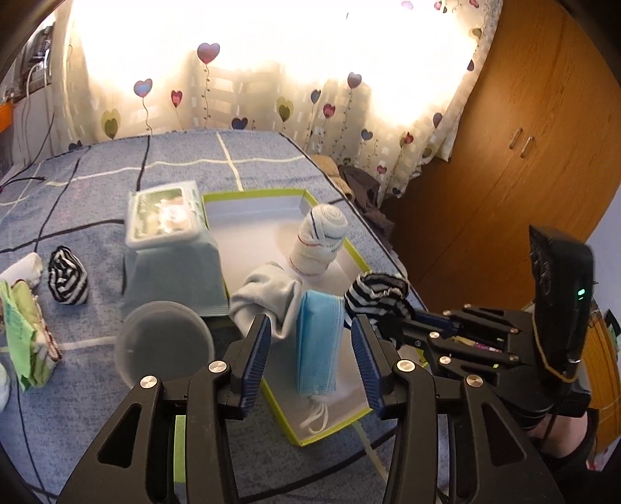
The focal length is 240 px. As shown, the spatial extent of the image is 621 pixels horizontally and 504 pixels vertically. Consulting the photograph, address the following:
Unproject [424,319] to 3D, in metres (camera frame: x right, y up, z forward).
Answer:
(0.092, -0.047, 0.170)

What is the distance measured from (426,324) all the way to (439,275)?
907 mm

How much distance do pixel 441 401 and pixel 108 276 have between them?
0.940 feet

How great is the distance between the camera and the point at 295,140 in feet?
2.162

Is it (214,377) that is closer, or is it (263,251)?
(214,377)

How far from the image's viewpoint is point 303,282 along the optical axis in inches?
10.37

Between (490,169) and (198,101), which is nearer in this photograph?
(198,101)

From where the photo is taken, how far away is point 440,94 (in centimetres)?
60.1

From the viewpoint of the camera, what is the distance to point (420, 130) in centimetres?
72.3

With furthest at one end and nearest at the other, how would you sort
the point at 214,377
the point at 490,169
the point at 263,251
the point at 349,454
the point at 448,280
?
the point at 448,280 → the point at 490,169 → the point at 263,251 → the point at 349,454 → the point at 214,377

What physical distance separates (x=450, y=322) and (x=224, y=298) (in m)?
0.181

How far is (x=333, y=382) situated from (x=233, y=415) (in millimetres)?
124

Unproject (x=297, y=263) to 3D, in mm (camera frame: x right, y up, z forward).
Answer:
(-12, -4, 260)

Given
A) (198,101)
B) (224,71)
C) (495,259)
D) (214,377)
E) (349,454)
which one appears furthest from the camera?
(495,259)

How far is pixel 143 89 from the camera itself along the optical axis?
316 millimetres

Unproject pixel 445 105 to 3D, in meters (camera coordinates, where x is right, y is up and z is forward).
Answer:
(0.492, 0.558, 0.618)

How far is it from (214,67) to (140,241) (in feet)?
1.791

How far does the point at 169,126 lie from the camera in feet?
1.448

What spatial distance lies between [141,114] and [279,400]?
1.974 ft

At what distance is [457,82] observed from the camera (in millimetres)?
544

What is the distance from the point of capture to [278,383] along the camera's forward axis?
181 mm

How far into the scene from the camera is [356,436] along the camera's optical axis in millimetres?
163

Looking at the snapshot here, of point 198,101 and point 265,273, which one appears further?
point 198,101
